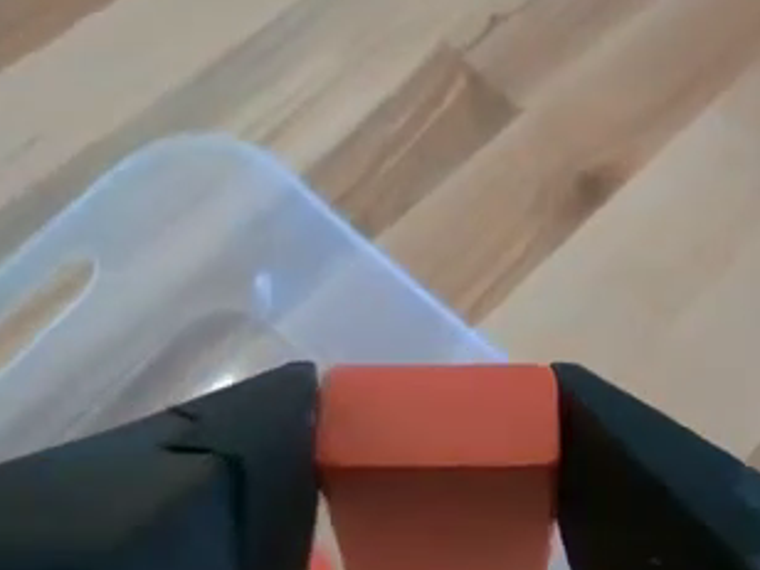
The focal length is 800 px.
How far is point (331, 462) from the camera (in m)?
0.093
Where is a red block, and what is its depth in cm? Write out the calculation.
Position in the image: (437, 482)
Edge pixels: (331, 513), (553, 513)
Size in the image = 553 - 331 = 222 px
Real size ≈ 2.7 cm
Distance = focal length * real size / size in the image = 800 * 2.7 / 222 = 9.7 cm
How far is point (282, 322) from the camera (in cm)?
24.7
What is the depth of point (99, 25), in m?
0.281
